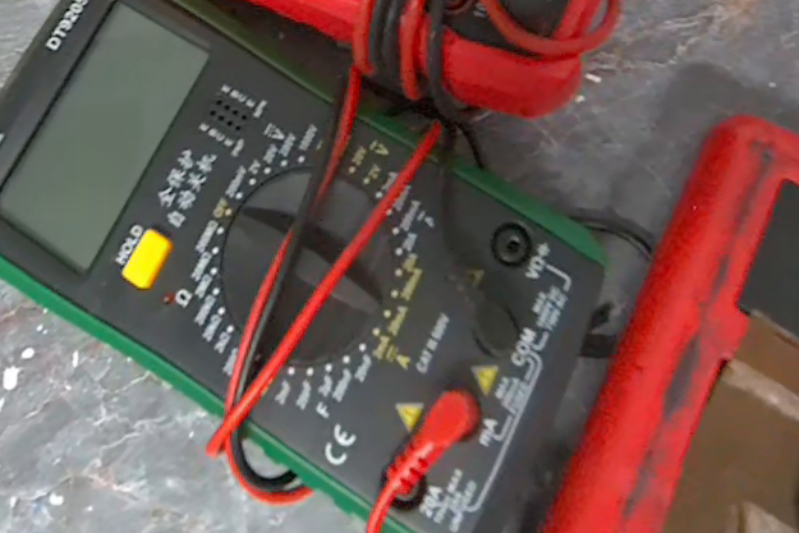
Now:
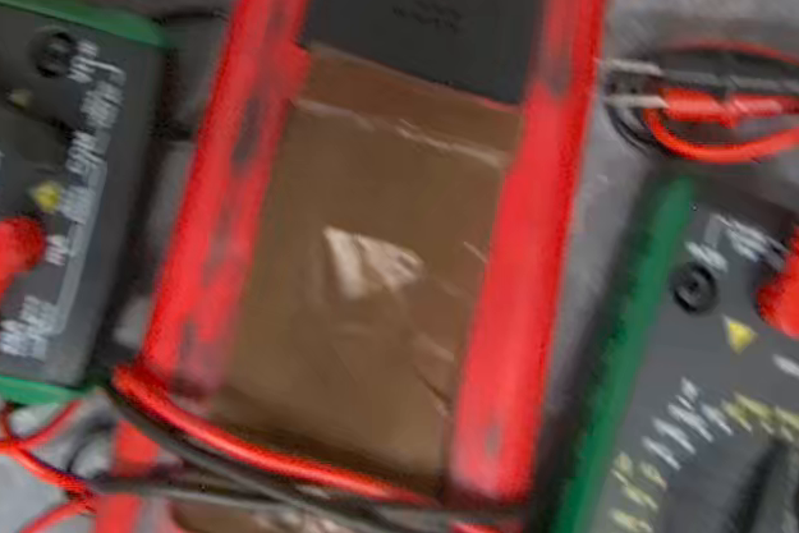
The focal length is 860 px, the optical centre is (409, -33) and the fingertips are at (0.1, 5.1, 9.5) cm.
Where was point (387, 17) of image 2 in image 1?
out of view
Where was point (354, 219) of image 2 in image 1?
[771, 500]
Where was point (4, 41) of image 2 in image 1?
[472, 222]
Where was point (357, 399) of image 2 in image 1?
out of view
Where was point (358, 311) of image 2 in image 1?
out of view
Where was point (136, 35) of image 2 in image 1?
[584, 247]
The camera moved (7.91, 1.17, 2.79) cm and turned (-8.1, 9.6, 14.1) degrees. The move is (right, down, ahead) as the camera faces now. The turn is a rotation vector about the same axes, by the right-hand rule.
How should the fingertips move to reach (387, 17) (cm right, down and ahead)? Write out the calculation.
In image 1: out of view, so can't triangulate
Depth ≈ 19.6 cm
Right of the camera = (x - centre x) · depth / focal length = (387 - 409) · 19.6 / 860 = -0.5 cm
Down from the camera = (y - centre y) · depth / focal length = (17 - (-33)) · 19.6 / 860 = 1.1 cm
From the fingertips = (right, down, depth) - fingertips = (-0.5, 1.1, 19.6) - (0.1, 5.1, 9.5) = (-0.6, -4.0, 10.1) cm
Is that point where the fingertips would close? no
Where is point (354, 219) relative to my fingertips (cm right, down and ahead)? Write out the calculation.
In image 1: (771, 500)
Lens distortion: small
Corrected for the turn = (771, 500) rotated by (8.1, -9.6, -14.1) degrees = (684, 247)
Parallax in x = 684 - 354 = 330 px
Pixels from centre = 684 - 409 = 275 px
Depth = (focal length · move right - pixels from centre · move ahead) / parallax = (860 · 7.91 - 275 · 2.79) / 330 = (6802.6 - 767.25) / 330 = 6035.35 / 330 = 18.3 cm
Right of the camera ≈ -1.2 cm
Down from the camera ≈ 5.0 cm
From the fingertips = (right, down, depth) - fingertips = (-1.2, 5.0, 18.3) - (0.1, 5.1, 9.5) = (-1.3, -0.1, 8.8) cm
Is that point where the fingertips would close? no
